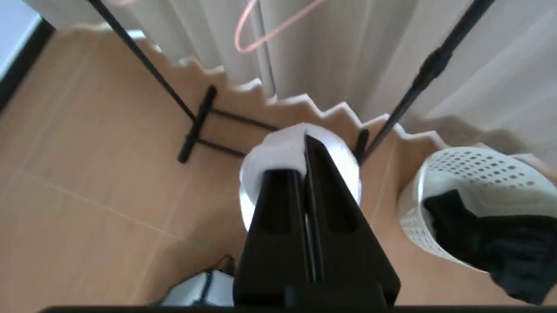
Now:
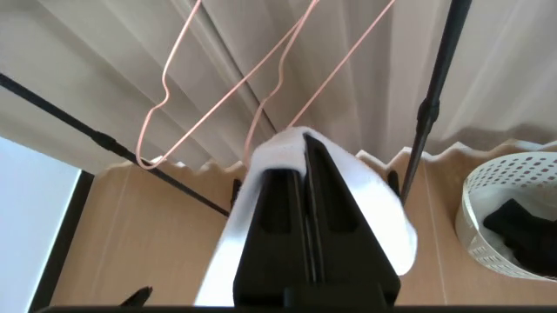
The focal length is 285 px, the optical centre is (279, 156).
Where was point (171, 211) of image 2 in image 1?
[134, 95]
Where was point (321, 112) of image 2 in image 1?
[321, 42]
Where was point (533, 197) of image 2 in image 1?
[474, 193]
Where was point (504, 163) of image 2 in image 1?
[467, 154]
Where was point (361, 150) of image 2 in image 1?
[343, 102]
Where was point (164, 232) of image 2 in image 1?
[122, 114]
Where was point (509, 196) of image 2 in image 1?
[455, 186]
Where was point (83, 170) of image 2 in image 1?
[43, 18]
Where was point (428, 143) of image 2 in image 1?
[408, 116]
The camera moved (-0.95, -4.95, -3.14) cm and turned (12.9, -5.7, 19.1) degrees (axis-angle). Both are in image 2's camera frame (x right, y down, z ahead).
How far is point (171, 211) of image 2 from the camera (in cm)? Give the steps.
Same point in image 1: (134, 95)
Lens distortion: small
With the camera's turn undone = (134, 95) rotated by (-12.9, 5.7, -19.1) degrees = (167, 204)
Disparity in y = 204 - 211 = -7 px, too small to triangulate
Depth ≈ 158.7 cm
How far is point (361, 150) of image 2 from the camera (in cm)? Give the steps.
Same point in image 1: (343, 102)
Lens distortion: small
With the camera's turn undone = (343, 102) rotated by (-12.9, 5.7, -19.1) degrees = (360, 143)
Disparity in y = 143 - 150 = -7 px, too small to triangulate
Depth ≈ 134.5 cm
